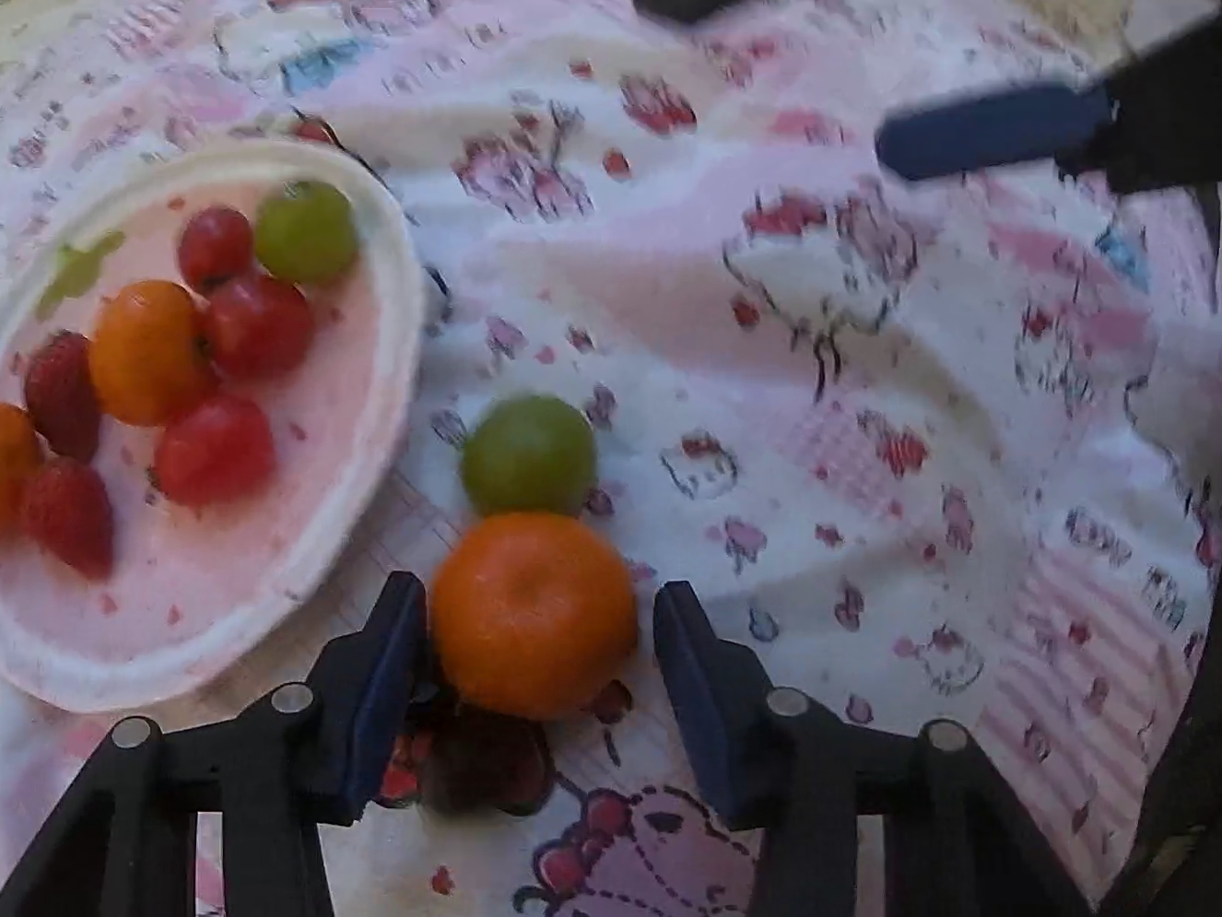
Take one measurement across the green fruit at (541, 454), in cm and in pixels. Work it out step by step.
True span ~ 3.1 cm
Edge pixels: (460, 456), (597, 454)
Apparent span = sqrt((597 - 460)**2 + (456 - 454)**2) = 137 px
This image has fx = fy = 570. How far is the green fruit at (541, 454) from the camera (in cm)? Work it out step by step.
Depth = focal length * true span / apparent span = 570 * 3.1 / 137 = 12.9 cm
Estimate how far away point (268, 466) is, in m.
0.14
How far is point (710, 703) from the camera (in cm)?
7.8
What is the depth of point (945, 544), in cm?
11.6
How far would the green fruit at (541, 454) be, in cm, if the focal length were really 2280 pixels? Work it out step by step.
Depth = focal length * true span / apparent span = 2280 * 3.1 / 137 = 51.6 cm
